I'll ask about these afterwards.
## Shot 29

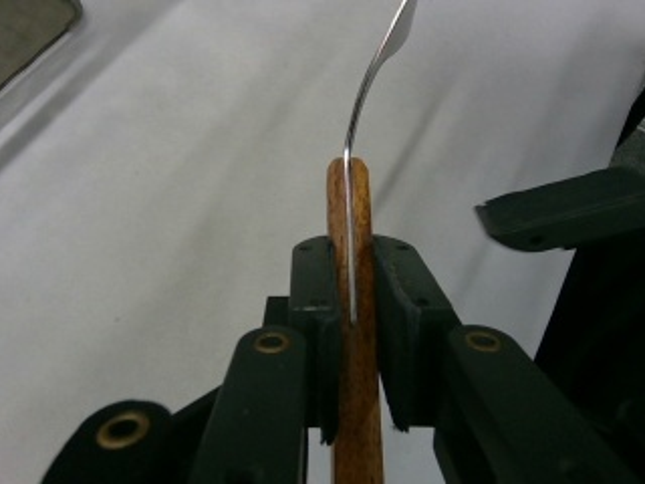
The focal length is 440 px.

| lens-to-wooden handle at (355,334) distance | 8 centimetres. |
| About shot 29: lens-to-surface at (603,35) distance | 24 centimetres. |
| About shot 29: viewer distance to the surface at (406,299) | 7 centimetres. |
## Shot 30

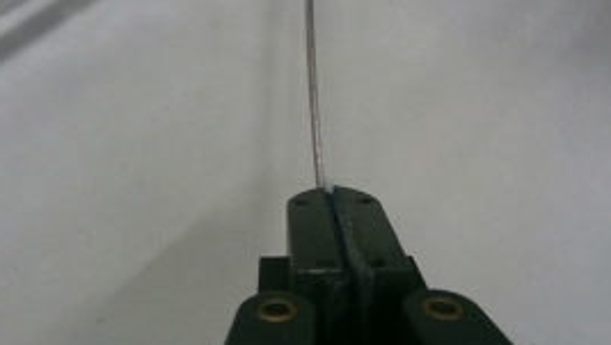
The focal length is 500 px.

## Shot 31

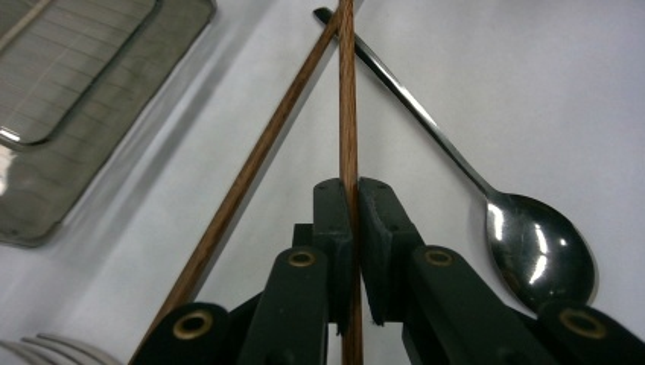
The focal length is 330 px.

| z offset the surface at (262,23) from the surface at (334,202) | 9 centimetres. |
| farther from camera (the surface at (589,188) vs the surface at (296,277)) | The surface at (589,188). |
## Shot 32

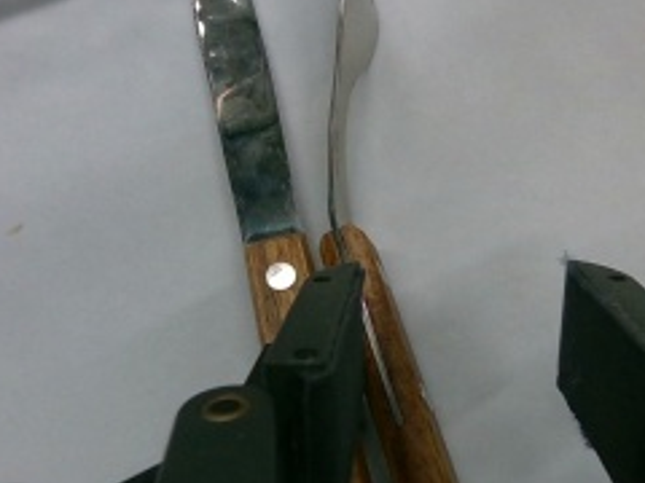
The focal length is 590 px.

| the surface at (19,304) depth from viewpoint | 13 centimetres. |
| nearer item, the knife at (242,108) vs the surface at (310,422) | The surface at (310,422). |
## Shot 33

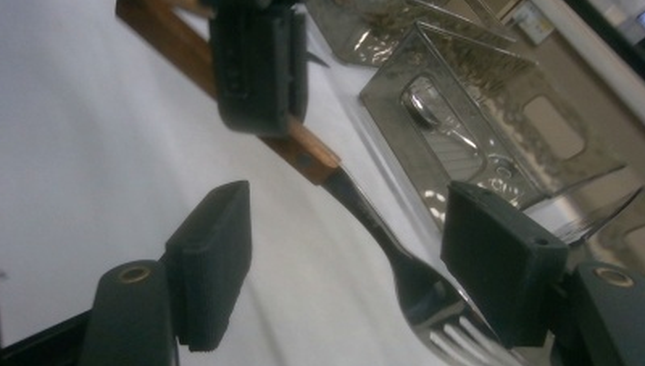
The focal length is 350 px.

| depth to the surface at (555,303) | 7 centimetres. |
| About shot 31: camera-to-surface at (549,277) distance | 12 centimetres. |
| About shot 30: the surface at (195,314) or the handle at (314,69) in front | The surface at (195,314). |
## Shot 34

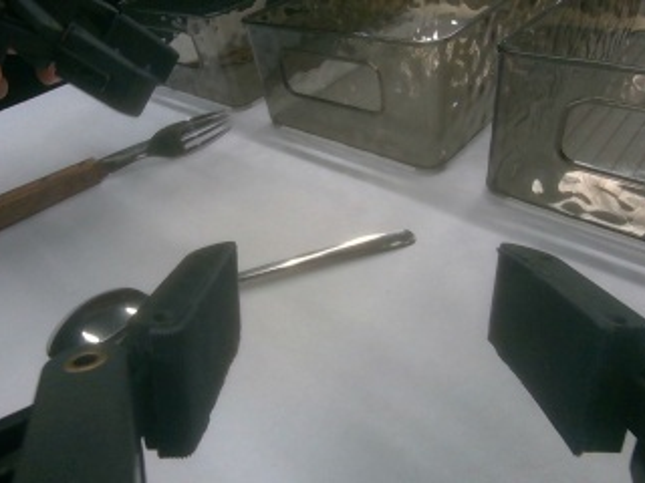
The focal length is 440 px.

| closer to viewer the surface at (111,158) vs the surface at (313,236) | The surface at (313,236). |
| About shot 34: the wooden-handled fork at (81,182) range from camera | 31 centimetres. |
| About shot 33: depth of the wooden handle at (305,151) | 12 centimetres. |
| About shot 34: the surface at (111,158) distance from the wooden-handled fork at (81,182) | 3 centimetres. |
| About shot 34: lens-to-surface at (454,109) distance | 25 centimetres. |
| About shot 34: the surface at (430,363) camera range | 17 centimetres. |
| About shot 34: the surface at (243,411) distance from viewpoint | 17 centimetres. |
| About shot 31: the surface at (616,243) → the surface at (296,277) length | 14 centimetres. |
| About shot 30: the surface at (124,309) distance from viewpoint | 11 centimetres. |
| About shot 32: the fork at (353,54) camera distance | 15 centimetres. |
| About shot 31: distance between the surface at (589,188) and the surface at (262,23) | 18 centimetres. |
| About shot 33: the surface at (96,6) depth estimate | 20 centimetres. |
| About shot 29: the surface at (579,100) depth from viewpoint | 22 centimetres. |
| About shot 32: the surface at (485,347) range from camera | 12 centimetres. |
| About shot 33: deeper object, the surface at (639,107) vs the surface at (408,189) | The surface at (639,107). |
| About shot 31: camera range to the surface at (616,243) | 13 centimetres. |
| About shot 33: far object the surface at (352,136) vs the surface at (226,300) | The surface at (352,136). |
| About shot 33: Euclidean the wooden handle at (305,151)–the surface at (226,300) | 6 centimetres. |
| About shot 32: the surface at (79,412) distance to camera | 12 centimetres. |
